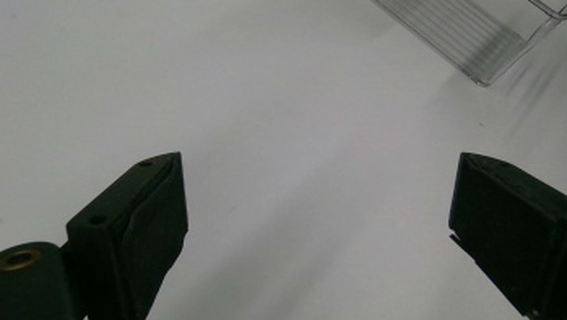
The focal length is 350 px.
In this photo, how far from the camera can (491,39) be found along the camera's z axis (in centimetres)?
31.9

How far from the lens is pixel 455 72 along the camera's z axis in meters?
0.293

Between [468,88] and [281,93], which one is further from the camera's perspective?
[468,88]

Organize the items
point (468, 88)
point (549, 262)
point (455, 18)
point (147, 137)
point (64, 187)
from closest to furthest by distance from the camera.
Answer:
point (549, 262), point (64, 187), point (147, 137), point (468, 88), point (455, 18)

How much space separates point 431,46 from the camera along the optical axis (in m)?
0.302

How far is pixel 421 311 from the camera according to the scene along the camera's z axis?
0.192m

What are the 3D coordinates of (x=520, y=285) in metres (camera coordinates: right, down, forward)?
(0.054, 0.028, 0.076)

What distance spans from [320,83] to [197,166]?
109 millimetres

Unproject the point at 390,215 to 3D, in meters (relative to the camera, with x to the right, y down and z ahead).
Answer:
(0.067, 0.035, 0.217)

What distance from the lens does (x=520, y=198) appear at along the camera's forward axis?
7.6 centimetres

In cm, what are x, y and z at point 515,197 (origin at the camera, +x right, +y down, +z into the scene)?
(5.3, 0.9, 7.7)

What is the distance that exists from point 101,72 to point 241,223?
5.18 inches

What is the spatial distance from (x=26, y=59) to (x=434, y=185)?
270mm

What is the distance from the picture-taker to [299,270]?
0.191m

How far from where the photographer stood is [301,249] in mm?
196

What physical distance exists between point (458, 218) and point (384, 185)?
130 millimetres

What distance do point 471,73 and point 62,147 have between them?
303mm

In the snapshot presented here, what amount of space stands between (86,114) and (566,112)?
371 mm

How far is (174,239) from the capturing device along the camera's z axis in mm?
93

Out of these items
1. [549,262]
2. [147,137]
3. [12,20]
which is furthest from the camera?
[12,20]

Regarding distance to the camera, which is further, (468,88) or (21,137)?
(468,88)

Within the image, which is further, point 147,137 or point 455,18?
point 455,18

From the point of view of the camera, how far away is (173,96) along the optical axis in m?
0.229
